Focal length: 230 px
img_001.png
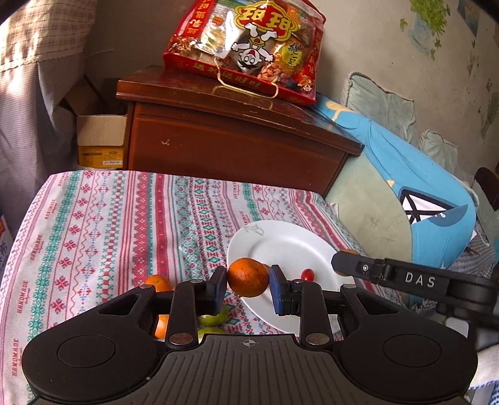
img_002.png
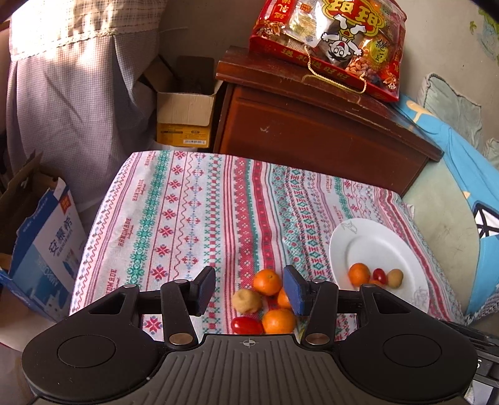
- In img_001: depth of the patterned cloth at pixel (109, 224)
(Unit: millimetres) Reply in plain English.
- In camera coordinates, the patterned cloth at pixel (109, 224) has a depth of 275mm.
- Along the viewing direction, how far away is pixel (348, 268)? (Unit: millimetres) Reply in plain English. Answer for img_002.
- The distance between the lens and pixel (348, 268) is 288mm.
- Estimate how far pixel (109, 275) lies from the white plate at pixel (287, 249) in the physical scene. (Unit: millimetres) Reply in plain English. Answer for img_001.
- The distance from the white plate at pixel (287, 249) to pixel (109, 275) is 255mm.
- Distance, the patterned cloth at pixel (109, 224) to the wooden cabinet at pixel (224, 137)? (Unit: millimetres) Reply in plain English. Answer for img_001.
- The Euclidean distance from the patterned cloth at pixel (109, 224) to the wooden cabinet at pixel (224, 137) measures 234mm.
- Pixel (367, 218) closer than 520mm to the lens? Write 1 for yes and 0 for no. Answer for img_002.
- 1
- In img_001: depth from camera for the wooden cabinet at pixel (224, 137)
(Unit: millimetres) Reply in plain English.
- The estimated depth of the wooden cabinet at pixel (224, 137) from the camera is 382mm.
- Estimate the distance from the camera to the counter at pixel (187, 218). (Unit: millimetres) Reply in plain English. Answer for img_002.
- From where the picture was taken, the counter at pixel (187, 218) is about 288mm away.
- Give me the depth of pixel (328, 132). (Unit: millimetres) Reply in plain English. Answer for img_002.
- Pixel (328, 132) appears at a camera distance of 367mm.
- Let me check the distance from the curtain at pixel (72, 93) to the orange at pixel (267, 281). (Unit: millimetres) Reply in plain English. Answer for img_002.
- Between the curtain at pixel (72, 93) and the orange at pixel (267, 281), the distance is 456mm.
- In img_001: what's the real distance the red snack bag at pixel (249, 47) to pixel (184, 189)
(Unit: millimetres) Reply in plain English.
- The estimated distance from pixel (184, 189) to the red snack bag at pixel (249, 47) is 365mm.
